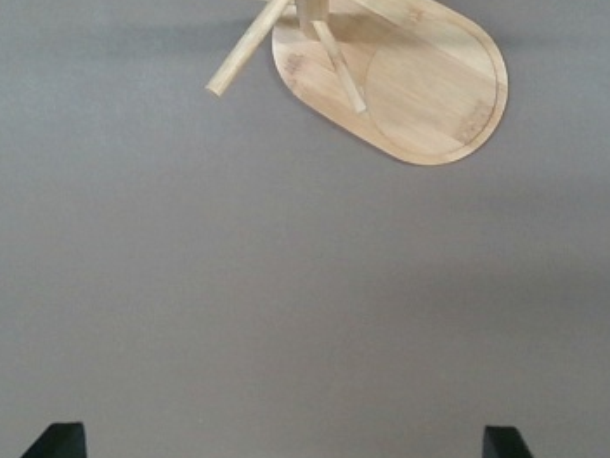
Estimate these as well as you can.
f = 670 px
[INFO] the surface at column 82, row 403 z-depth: 651 millimeters
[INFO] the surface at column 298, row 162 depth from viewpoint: 613 millimeters
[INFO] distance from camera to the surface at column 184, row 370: 644 millimeters
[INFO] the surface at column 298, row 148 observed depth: 611 millimeters
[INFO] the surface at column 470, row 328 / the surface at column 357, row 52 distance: 276 millimeters
